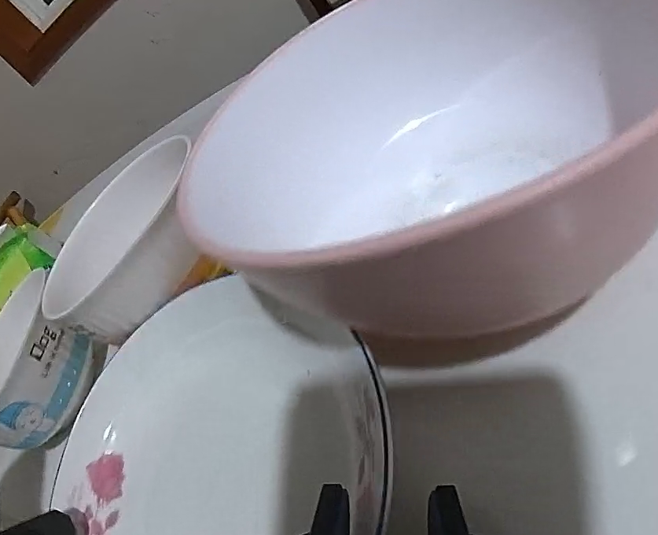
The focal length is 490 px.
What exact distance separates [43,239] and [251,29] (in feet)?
2.31

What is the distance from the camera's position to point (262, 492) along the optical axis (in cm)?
15.1

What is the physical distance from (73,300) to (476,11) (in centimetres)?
23.7

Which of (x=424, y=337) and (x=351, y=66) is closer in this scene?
(x=424, y=337)

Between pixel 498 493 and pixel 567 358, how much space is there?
45mm

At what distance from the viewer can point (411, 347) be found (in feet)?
0.53

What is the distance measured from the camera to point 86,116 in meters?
1.11

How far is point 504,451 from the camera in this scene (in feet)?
0.40

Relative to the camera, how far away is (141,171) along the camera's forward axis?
0.27 meters

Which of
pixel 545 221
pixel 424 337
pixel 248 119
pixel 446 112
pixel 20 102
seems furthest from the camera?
pixel 20 102

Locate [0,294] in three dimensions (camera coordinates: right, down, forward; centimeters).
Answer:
(-32.3, 0.6, 39.7)

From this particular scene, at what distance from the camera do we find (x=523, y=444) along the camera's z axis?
0.392ft

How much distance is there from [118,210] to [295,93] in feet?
0.51

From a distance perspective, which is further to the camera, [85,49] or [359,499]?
[85,49]

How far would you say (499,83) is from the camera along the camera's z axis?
17.5cm

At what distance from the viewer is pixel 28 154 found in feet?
3.92

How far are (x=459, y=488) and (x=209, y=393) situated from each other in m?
0.11

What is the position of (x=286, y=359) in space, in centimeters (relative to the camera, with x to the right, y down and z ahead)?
(-1.6, 3.3, 17.3)

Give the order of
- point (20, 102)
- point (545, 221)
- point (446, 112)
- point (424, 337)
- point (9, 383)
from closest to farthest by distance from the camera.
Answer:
1. point (545, 221)
2. point (424, 337)
3. point (446, 112)
4. point (9, 383)
5. point (20, 102)

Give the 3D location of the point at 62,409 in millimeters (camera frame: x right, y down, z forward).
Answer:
(-156, 72, 241)

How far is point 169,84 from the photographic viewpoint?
1057 millimetres

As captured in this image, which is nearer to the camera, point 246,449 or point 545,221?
point 545,221

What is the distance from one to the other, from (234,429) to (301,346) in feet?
0.14
